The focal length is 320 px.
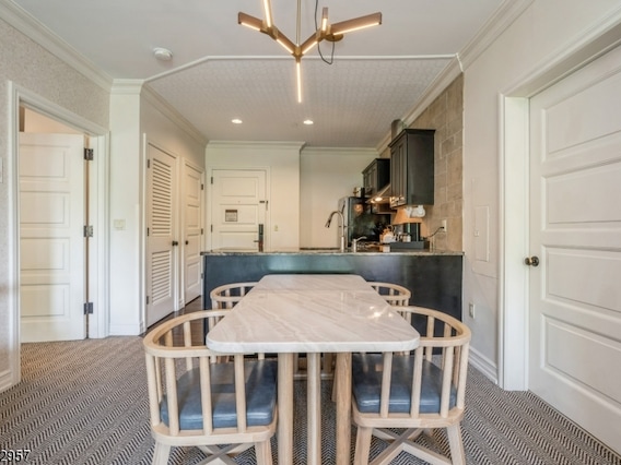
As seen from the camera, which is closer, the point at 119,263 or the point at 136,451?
the point at 136,451

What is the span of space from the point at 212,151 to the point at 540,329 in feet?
16.7

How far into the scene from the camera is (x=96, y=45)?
264 cm

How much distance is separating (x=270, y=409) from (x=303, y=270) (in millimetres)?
1658

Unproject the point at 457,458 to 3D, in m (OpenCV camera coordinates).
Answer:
(0.55, 0.85, 1.18)

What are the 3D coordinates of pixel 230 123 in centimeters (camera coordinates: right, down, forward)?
(-111, -151, 449)

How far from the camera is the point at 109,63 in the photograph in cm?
292

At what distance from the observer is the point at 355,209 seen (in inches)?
207

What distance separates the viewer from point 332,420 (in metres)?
1.76

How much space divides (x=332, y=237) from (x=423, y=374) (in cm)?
464

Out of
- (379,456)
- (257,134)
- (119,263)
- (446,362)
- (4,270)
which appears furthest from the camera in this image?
(257,134)

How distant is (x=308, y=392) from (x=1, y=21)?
2967mm

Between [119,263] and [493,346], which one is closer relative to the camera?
[493,346]

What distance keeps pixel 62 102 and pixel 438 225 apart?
11.5ft

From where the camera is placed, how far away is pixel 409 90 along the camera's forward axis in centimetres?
330

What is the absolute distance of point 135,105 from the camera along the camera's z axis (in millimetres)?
3284

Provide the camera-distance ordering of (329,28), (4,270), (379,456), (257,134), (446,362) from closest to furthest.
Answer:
1. (446,362)
2. (379,456)
3. (329,28)
4. (4,270)
5. (257,134)

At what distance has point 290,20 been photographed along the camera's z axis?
2.25m

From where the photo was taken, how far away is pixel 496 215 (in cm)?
219

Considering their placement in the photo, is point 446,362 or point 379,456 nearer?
point 446,362

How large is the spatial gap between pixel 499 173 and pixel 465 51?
1.13 metres

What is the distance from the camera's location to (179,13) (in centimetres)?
222

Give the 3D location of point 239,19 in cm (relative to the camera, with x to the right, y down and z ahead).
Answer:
(-33, -101, 153)
